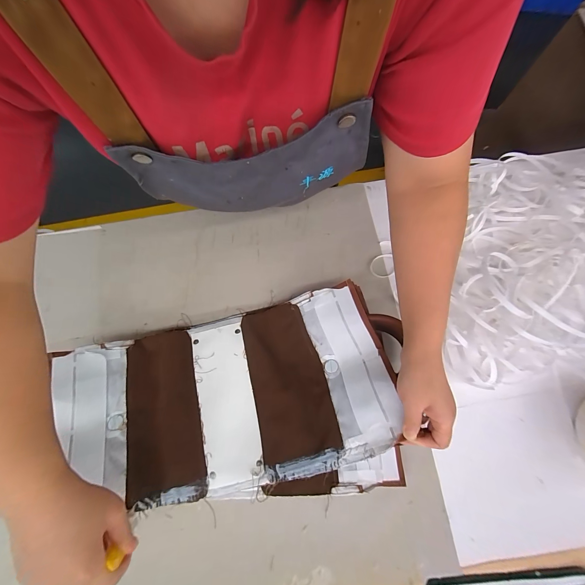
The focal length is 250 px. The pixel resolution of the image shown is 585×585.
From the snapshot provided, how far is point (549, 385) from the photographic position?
41.8cm

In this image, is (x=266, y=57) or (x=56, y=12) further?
(x=266, y=57)

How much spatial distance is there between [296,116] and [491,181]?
45.5 cm

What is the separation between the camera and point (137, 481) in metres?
0.355

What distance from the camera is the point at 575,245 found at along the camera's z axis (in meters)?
0.425

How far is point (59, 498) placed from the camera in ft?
0.715

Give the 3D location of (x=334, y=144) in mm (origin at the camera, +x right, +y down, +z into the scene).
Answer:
(39, -135, 229)

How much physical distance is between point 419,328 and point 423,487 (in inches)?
11.52

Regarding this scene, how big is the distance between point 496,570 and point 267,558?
318 mm

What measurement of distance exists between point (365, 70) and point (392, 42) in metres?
0.021

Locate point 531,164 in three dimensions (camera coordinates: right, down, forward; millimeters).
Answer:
(495, -265, 517)

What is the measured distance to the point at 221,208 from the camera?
0.927 ft

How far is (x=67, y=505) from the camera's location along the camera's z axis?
22.0cm

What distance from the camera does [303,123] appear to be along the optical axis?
0.207m

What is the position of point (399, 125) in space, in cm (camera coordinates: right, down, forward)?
(9.2, -14.4, 21.5)

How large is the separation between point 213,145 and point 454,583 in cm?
62.2

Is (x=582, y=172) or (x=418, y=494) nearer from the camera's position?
(x=418, y=494)

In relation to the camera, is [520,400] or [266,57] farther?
[520,400]

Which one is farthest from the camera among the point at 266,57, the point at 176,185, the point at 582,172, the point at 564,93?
the point at 564,93

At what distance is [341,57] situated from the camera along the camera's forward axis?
0.562 feet

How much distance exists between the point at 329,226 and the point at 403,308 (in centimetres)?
26.9

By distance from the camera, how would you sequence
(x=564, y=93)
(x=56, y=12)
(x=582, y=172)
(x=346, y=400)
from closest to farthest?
(x=56, y=12)
(x=346, y=400)
(x=582, y=172)
(x=564, y=93)

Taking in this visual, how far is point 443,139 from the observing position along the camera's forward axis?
0.713ft
